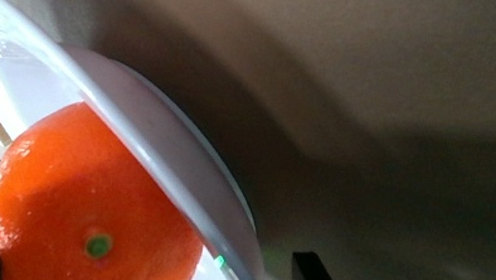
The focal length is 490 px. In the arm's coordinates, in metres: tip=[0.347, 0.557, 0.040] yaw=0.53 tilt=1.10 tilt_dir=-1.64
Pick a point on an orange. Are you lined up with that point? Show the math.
Orange: pixel (92, 244)
Where the gripper would land if lowered vertically: (148, 260)
Offset right in the image ≈ -0.008 m
Offset up in the image ≈ 0.027 m
Image right, in the arm's axes = (cos(yaw), sin(yaw)) = (cos(0.53), sin(0.53)) = (0.863, 0.506)
Image up, in the arm's axes = (-sin(yaw), cos(yaw)) = (-0.506, 0.863)
Move = offset right × image right + offset up × image up = -0.008 × (0.863, 0.506) + 0.027 × (-0.506, 0.863) = (-0.021, 0.019) m
New position = tip + move = (0.347, 0.557) + (-0.021, 0.019) = (0.326, 0.576) m
Distance to move = √((-0.021)² + 0.019²) = 0.028 m
Lined up (within 0.02 m)? 0.028 ≥ 0.02, so no
